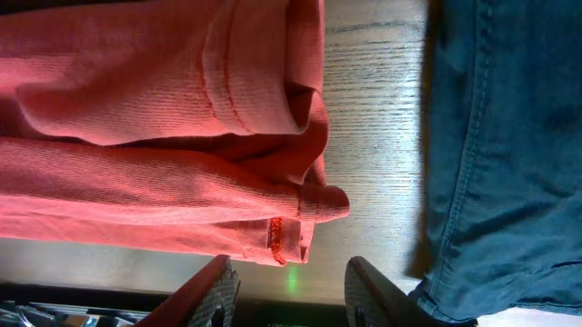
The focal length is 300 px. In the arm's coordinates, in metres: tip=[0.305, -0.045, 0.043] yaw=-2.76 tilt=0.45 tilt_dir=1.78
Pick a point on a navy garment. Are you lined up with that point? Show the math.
Navy garment: pixel (504, 187)
Where the gripper would land: (292, 215)
Gap right in the picture: about 0.067 m
Gap up in the picture: about 0.018 m
Picture right, in the arm's axes = (cos(yaw), sin(yaw)) = (cos(-2.76), sin(-2.76)) = (-0.928, -0.372)
Picture up, in the arm's axes = (-sin(yaw), cos(yaw)) = (0.372, -0.928)
Move = gap right * picture right + gap up * picture up = 0.067 * (-0.928, -0.372) + 0.018 * (0.372, -0.928) = (-0.055, -0.042) m
New position = tip + move = (0.305, -0.045) + (-0.055, -0.042) = (0.250, -0.087) m
Length of the move = sqrt((-0.055)^2 + (-0.042)^2) = 0.069 m
Lined up (within 0.02 m)? 0.069 >= 0.02, so no
